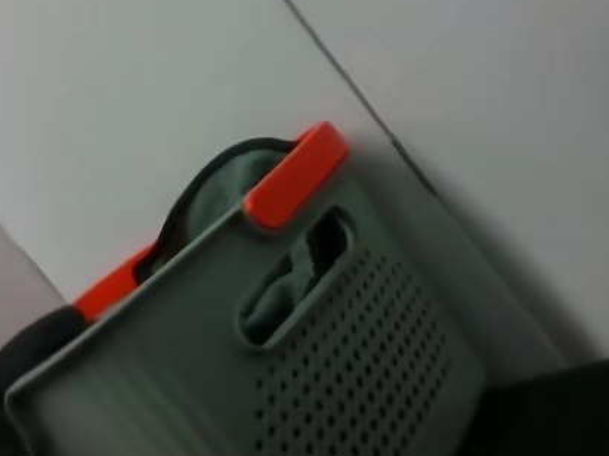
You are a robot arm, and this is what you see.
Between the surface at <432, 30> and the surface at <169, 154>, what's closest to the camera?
surface at <432, 30>
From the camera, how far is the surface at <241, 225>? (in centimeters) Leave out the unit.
46.7
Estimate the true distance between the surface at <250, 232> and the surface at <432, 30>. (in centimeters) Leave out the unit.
17.1
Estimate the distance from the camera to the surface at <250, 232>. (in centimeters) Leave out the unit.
46.9
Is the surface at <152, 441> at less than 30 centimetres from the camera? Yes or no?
No
